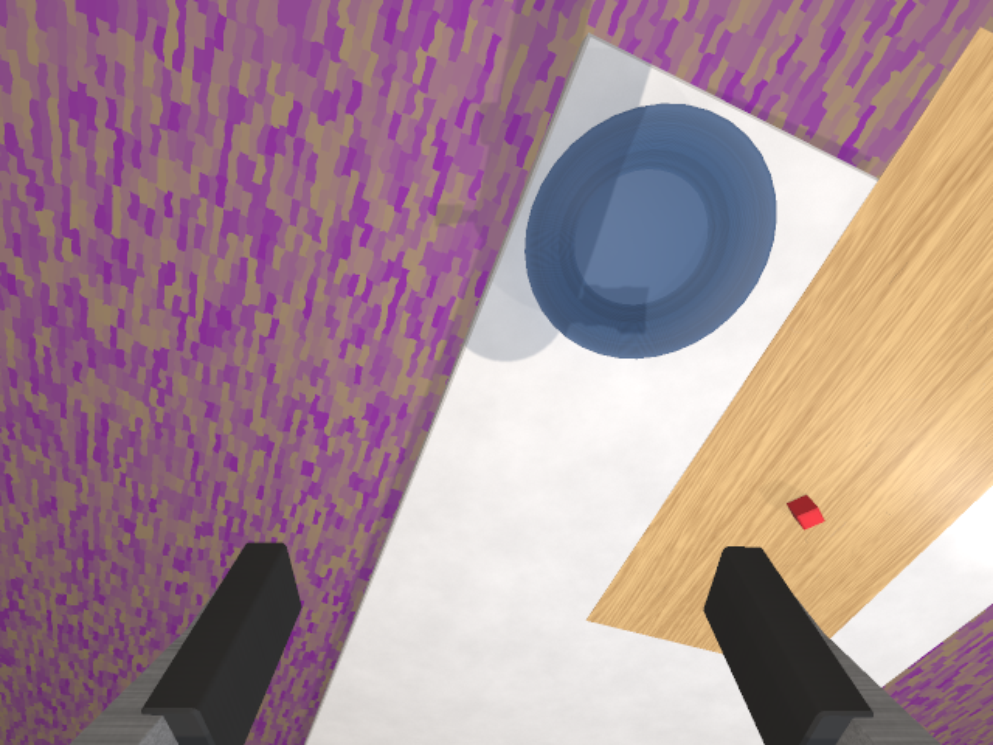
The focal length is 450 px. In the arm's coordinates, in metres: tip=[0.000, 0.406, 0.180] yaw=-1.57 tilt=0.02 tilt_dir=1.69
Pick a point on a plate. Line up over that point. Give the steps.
Plate: at (650, 230)
Going straight down, the gripper lands at: (502, 289)
Gap right in the image ≈ 0.099 m
Gap up in the image ≈ 0.044 m
Image right, in the arm's axes = (cos(yaw), sin(yaw)) = (cos(-1.57), sin(-1.57)) = (0.001, -1.000)
Image up, in the arm's axes = (-sin(yaw), cos(yaw)) = (1.000, 0.001)
Move = gap right × image right + gap up × image up = 0.099 × (0.001, -1.000) + 0.044 × (1.000, 0.001) = (0.044, -0.099) m
New position = tip + move = (0.000, 0.406) + (0.044, -0.099) = (0.044, 0.307) m
Distance to move = √(0.044² + (-0.099)²) = 0.108 m
Lined up to begin with (within 0.02 m)? 0.108 ≥ 0.02, so no
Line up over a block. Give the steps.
Block: at (806, 512)
Going straight down, the gripper lands at: (502, 289)
Gap right in the image ≈ 0.271 m
Gap up in the image ≈ -0.188 m
Image right, in the arm's axes = (cos(yaw), sin(yaw)) = (cos(-1.57), sin(-1.57)) = (0.001, -1.000)
Image up, in the arm's axes = (-sin(yaw), cos(yaw)) = (1.000, 0.001)
Move = gap right × image right + gap up × image up = 0.271 × (0.001, -1.000) + (-0.188) × (1.000, 0.001) = (-0.188, -0.271) m
New position = tip + move = (0.000, 0.406) + (-0.188, -0.271) = (-0.188, 0.135) m
Distance to move = √((-0.188)² + (-0.271)²) = 0.330 m
Lined up to begin with (within 0.02 m)? 0.330 ≥ 0.02, so no
